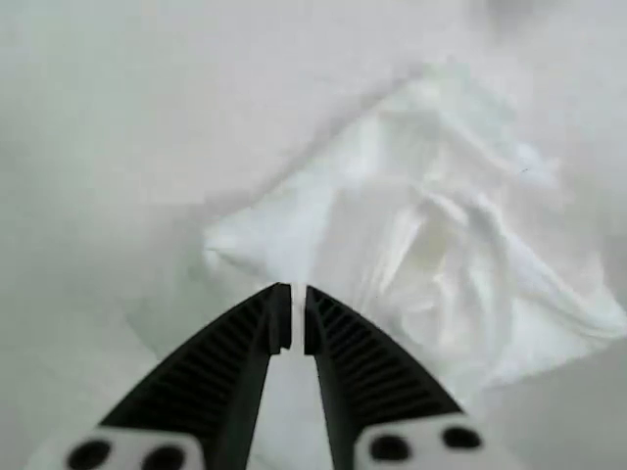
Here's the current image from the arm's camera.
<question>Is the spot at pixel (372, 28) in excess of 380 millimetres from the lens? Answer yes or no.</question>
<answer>No.</answer>
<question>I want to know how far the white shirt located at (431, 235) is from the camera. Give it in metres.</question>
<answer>Around 0.189 metres.</answer>
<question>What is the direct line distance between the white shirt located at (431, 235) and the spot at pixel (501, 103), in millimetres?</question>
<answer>Around 59 millimetres.</answer>
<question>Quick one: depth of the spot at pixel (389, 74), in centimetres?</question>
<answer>Around 17.6 centimetres.</answer>
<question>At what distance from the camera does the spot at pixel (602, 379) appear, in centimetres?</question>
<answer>Around 20.1 centimetres.</answer>
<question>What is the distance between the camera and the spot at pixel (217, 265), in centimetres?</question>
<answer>Around 19.4 centimetres.</answer>
